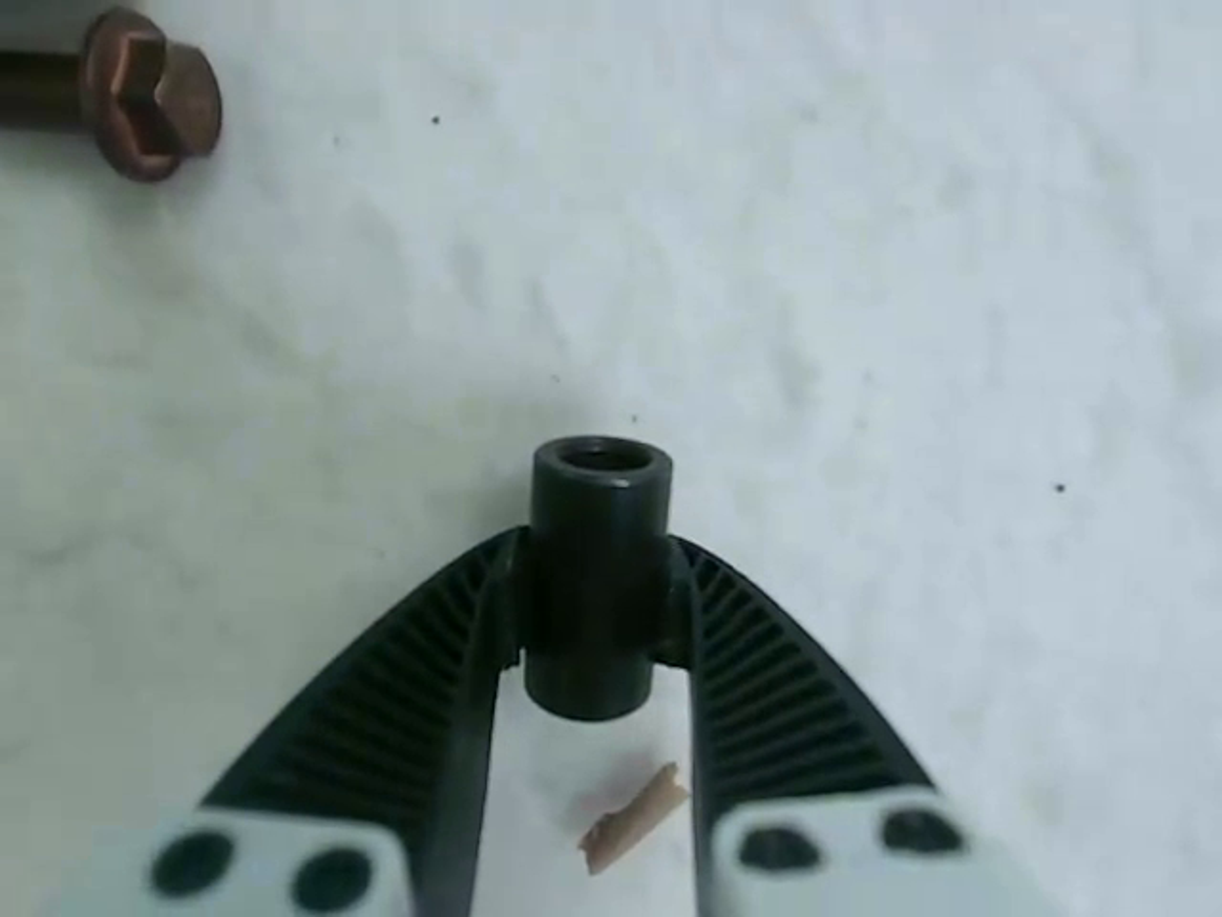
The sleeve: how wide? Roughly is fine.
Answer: 2 centimeters
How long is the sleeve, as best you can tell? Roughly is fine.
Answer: 4 centimeters
